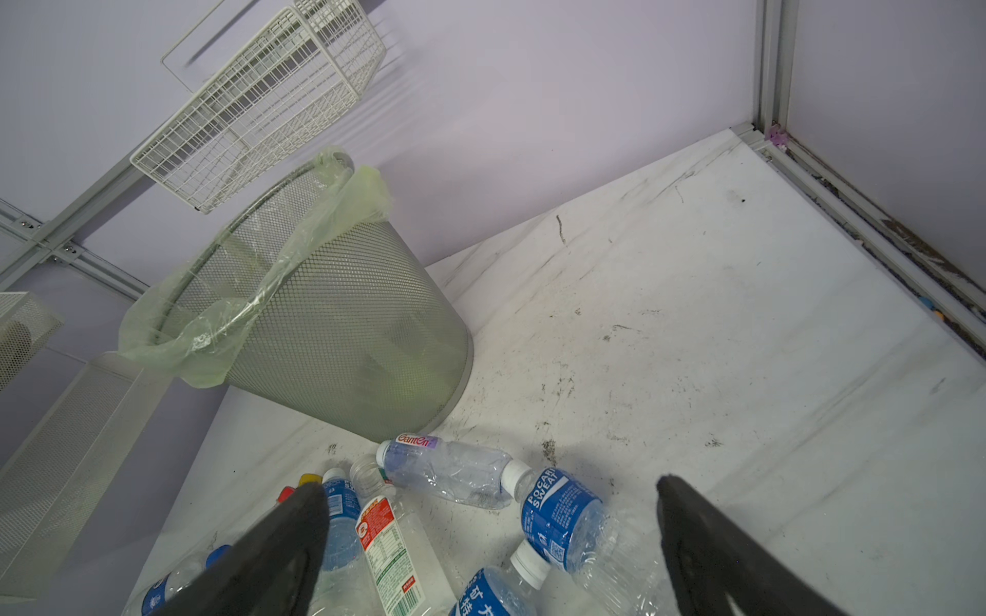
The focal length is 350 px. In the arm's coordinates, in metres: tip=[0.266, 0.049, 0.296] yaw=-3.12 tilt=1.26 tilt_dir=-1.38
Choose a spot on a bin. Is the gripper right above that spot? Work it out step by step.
Bin: at (347, 329)
Where the gripper would land: (640, 581)
Offset right in the picture ~ -0.186 m
Offset up in the picture ~ 0.177 m
Picture right, in the arm's axes = (cos(yaw), sin(yaw)) = (cos(-3.12), sin(-3.12)) = (-1.000, -0.022)
Picture up, in the arm's axes = (-sin(yaw), cos(yaw)) = (0.022, -1.000)
Move = offset right * picture right + offset up * picture up = -0.186 * (-1.000, -0.022) + 0.177 * (0.022, -1.000) = (0.190, -0.173) m
Target = tip + move = (0.266, 0.049) + (0.190, -0.173) = (0.456, -0.124) m
Distance to move = sqrt(0.190**2 + (-0.173)**2) = 0.257 m
Lined up (within 0.02 m)? 0.257 >= 0.02, so no
